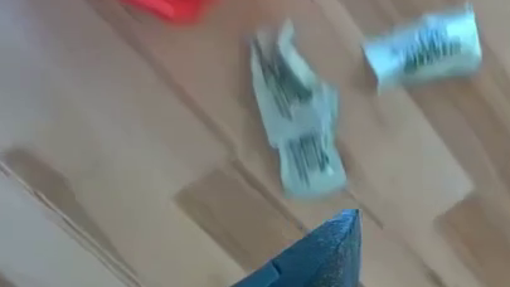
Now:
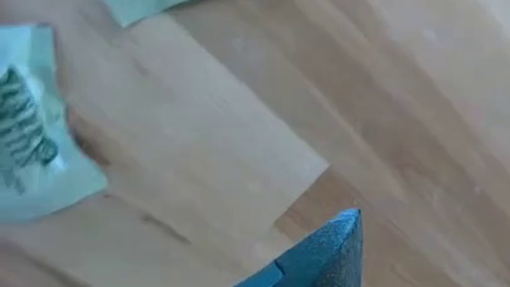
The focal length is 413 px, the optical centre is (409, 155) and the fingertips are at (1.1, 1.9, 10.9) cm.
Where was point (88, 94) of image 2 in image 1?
[349, 132]
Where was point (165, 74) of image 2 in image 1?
[395, 125]
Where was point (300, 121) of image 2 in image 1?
[464, 160]
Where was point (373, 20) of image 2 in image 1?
out of view
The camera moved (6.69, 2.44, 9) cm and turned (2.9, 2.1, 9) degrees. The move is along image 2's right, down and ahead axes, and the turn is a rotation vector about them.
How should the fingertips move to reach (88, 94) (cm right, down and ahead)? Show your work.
Same point in image 1: (349, 132)
Lens distortion: small
With the camera's turn undone = (349, 132) rotated by (-2.9, -2.1, -9) degrees = (332, 164)
Parallax in x = 332 − 88 = 244 px
Pixels from centre = 332 − 409 = -77 px
Depth = (focal length × move right − pixels from centre × move ahead) ÷ parallax = (413 × 6.69 − (-77) × 9) ÷ 244 = (2762.97 − (-693)) ÷ 244 = 3455.97 ÷ 244 = 14.2 cm
Right of the camera = (x − centre x) × depth ÷ focal length = (88 − 409) × 14.2 ÷ 413 = -11.0 cm
Down from the camera = (y − centre y) × depth ÷ focal length = (94 − 155) × 14.2 ÷ 413 = -2.1 cm
From the fingertips = (right, down, depth) − fingertips = (-11.0, -2.1, 14.2) − (1.1, 1.9, 10.9) = (-12.1, -4.0, 3.3) cm
Would the fingertips close on that exact spot? no
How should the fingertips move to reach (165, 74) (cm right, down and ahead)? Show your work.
Same point in image 1: (395, 125)
Lens distortion: small
With the camera's turn undone = (395, 125) rotated by (-2.9, -2.1, -9) degrees = (377, 150)
Parallax in x = 377 − 165 = 212 px
Pixels from centre = 377 − 409 = -32 px
Depth = (focal length × move right − pixels from centre × move ahead) ÷ parallax = (413 × 6.69 − (-32) × 9) ÷ 212 = (2762.97 − (-288)) ÷ 212 = 3050.97 ÷ 212 = 14.4 cm
Right of the camera = (x − centre x) × depth ÷ focal length = (165 − 409) × 14.4 ÷ 413 = -8.5 cm
Down from the camera = (y − centre y) × depth ÷ focal length = (74 − 155) × 14.4 ÷ 413 = -2.8 cm
From the fingertips = (right, down, depth) − fingertips = (-8.5, -2.8, 14.4) − (1.1, 1.9, 10.9) = (-9.6, -4.7, 3.5) cm
Would the fingertips close on that exact spot? no
